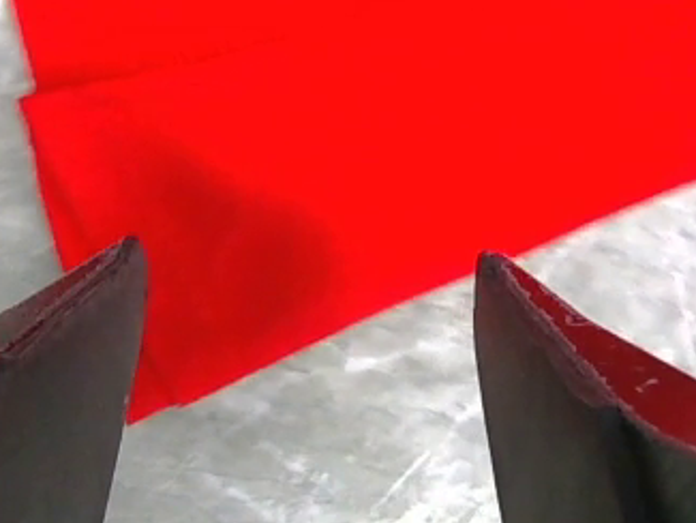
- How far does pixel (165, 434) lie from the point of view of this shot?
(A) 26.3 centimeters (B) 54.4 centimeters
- (A)
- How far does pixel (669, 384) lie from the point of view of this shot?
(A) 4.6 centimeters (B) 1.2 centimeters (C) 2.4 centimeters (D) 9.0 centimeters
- (D)
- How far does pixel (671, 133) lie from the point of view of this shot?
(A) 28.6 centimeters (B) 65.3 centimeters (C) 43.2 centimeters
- (A)
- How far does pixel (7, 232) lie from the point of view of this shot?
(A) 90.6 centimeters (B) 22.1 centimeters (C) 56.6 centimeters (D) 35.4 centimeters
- (B)
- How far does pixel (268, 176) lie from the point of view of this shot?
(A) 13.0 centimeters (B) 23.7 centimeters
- (B)
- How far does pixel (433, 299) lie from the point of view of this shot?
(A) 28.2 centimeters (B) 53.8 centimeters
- (A)
